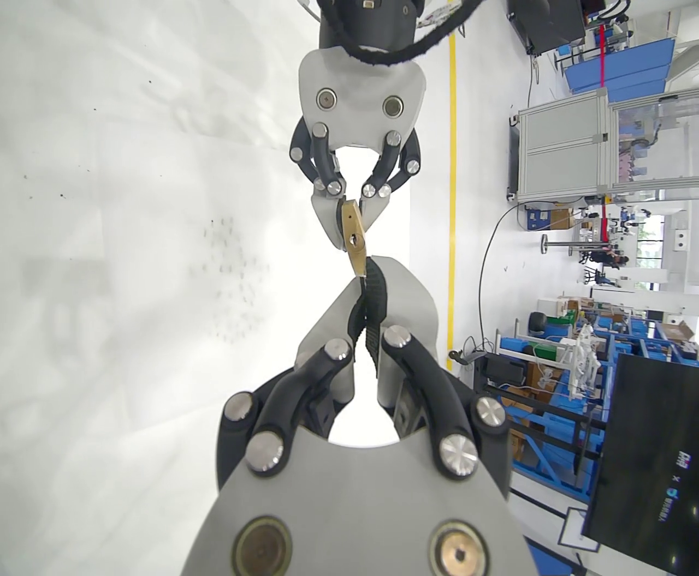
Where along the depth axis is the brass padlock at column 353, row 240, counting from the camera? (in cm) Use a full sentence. The distance between the lens and the brass padlock at column 353, row 240 is 17.3 cm.
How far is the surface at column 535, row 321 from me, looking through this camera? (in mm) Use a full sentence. The depth of the surface at column 535, row 321 is 3553 mm.
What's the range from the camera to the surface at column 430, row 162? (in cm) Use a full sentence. From where the picture was taken, the surface at column 430, row 162 is about 186.0 cm away.
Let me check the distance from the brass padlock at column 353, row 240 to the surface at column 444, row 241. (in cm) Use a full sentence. The estimated distance from the surface at column 444, row 241 to the brass padlock at column 353, row 240 is 200.0 cm.
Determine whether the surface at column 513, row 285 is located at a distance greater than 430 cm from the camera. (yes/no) No
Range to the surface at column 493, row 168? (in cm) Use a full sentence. The surface at column 493, row 168 sits 258.6 cm from the camera.
